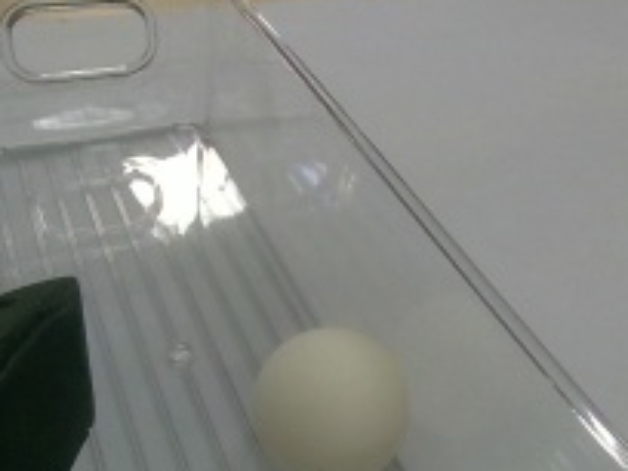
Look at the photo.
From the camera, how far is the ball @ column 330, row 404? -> 0.159 m
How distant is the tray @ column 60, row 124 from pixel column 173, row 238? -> 0.087 m
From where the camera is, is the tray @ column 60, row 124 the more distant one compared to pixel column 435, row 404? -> yes
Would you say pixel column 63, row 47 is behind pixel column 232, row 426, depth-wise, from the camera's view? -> yes
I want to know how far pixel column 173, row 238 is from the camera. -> 0.247 m
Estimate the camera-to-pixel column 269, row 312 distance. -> 0.226 m
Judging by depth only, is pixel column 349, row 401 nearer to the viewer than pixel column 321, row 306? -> yes
